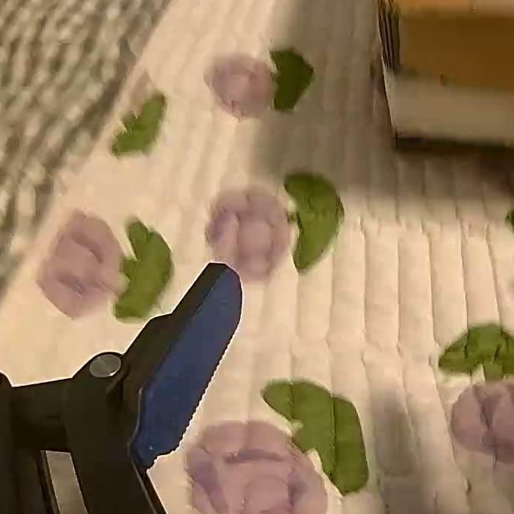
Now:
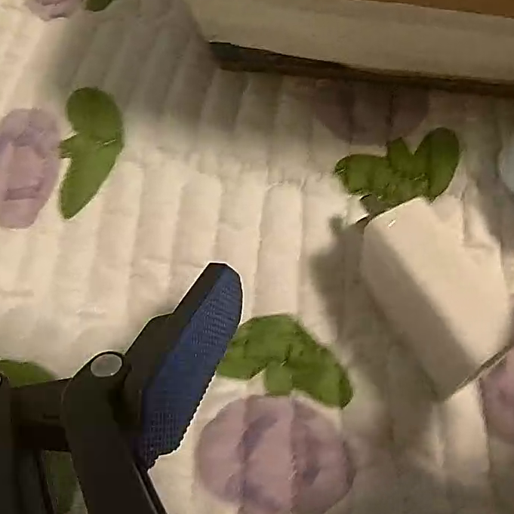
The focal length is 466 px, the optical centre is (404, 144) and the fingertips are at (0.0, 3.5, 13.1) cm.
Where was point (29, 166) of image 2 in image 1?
[257, 233]
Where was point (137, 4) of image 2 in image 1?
[319, 105]
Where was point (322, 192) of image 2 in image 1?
[501, 236]
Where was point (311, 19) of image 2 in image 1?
[491, 110]
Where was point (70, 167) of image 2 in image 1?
[298, 233]
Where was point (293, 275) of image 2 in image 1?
[492, 297]
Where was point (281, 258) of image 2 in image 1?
[481, 286]
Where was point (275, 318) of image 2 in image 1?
[484, 328]
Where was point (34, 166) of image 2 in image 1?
[262, 233]
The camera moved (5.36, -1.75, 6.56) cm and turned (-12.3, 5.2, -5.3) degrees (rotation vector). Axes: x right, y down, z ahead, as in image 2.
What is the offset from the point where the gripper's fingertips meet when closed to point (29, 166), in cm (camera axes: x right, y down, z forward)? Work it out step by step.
In image 1: (257, 233)
Lens distortion: too large to triangulate
Estimated depth ≈ 13.2 cm
Right of the camera ≈ -14.1 cm
Down from the camera ≈ 0.8 cm
From the fingertips = (right, down, depth) - fingertips = (-14.1, 0.8, 13.2) - (0.0, 3.5, 13.1) = (-14.1, -2.7, 0.1) cm
Between the fingers? no
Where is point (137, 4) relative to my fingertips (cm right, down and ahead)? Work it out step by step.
In image 1: (319, 105)
Lens distortion: too large to triangulate
Estimated depth ≈ 17.5 cm
Right of the camera ≈ -11.8 cm
Down from the camera ≈ -6.2 cm
From the fingertips = (right, down, depth) - fingertips = (-11.8, -6.2, 17.5) - (0.0, 3.5, 13.1) = (-11.8, -9.7, 4.4) cm
Between the fingers? no
